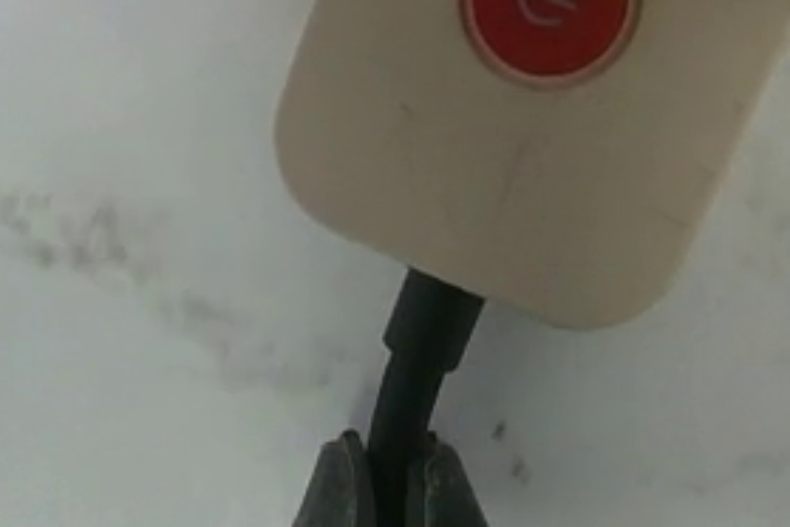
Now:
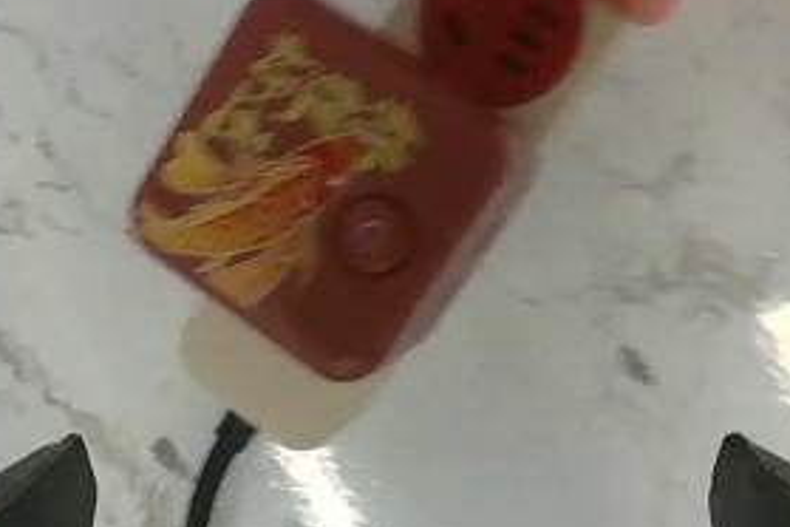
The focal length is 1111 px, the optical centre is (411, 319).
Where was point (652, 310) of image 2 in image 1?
out of view
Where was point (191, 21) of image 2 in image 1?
out of view
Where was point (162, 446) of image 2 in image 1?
out of view
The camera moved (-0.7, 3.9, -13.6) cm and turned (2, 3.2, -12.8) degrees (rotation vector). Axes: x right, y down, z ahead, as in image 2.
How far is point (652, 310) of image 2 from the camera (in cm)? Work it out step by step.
In image 1: out of view, so can't triangulate
Depth ≈ 27.7 cm
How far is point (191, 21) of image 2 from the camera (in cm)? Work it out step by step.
In image 1: out of view, so can't triangulate
Depth ≈ 29.0 cm
